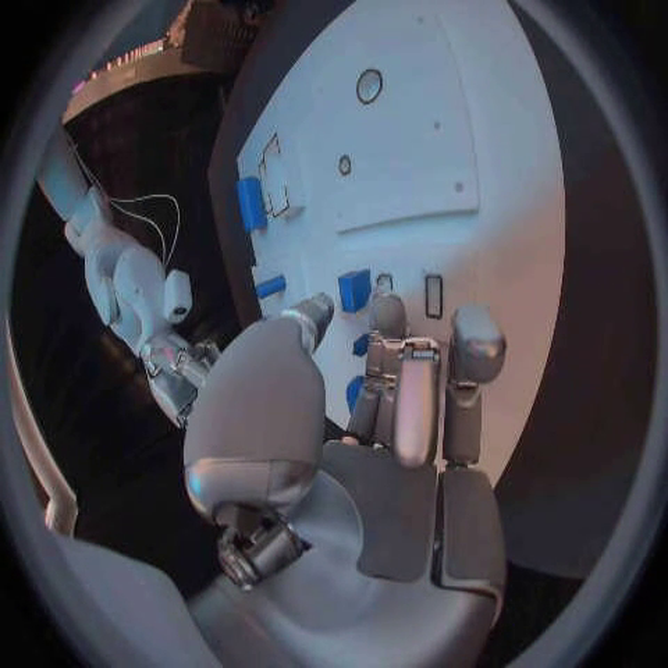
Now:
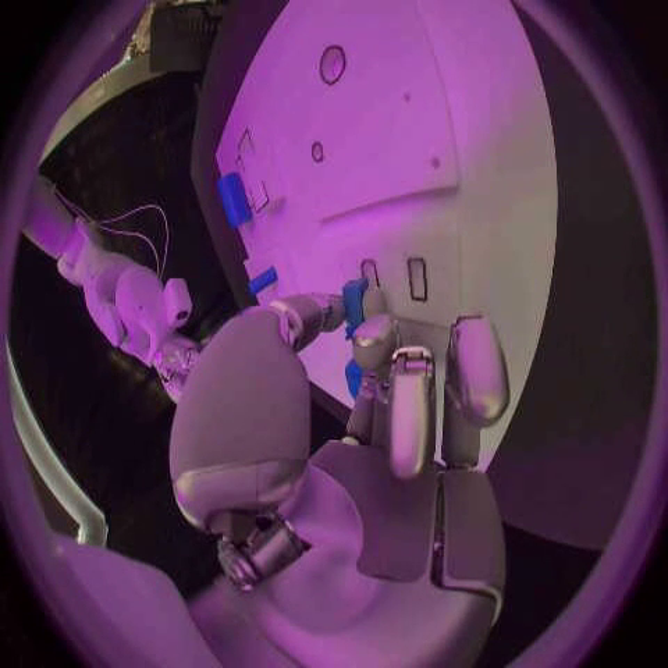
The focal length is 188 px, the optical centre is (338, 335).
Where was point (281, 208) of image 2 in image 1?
[300, 216]
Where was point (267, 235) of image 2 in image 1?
[281, 243]
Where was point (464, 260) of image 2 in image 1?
[479, 281]
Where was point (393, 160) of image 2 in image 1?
[419, 181]
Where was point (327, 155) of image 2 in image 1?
[353, 169]
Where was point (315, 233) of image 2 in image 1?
[332, 244]
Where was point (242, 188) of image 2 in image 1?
[261, 193]
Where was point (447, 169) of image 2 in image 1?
[469, 193]
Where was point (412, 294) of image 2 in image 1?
[427, 311]
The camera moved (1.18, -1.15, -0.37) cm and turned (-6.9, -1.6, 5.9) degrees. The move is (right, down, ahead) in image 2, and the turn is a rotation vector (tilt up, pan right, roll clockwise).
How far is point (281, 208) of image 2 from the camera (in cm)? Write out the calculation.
Same point in image 1: (300, 216)
Lens distortion: too large to triangulate
Depth ≈ 17.0 cm
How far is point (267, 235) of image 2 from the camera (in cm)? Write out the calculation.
Same point in image 1: (281, 243)
Lens distortion: too large to triangulate
Depth ≈ 21.1 cm
